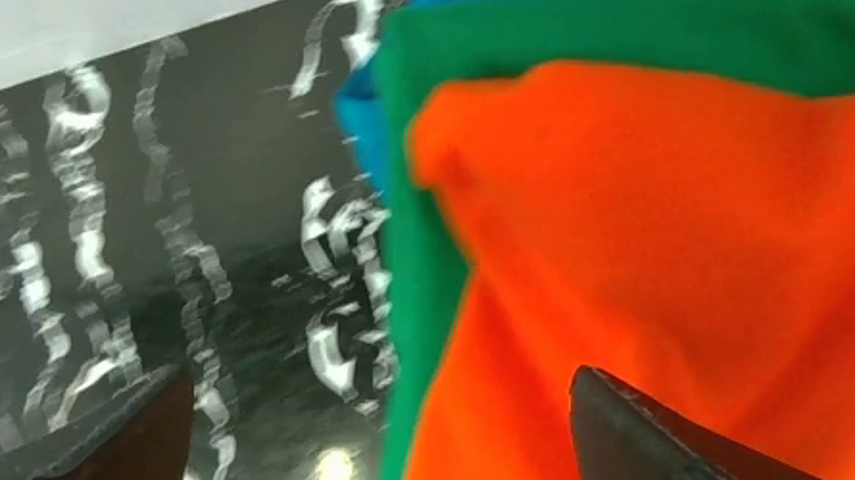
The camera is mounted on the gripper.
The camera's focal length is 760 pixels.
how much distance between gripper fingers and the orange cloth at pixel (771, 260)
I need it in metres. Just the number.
0.086
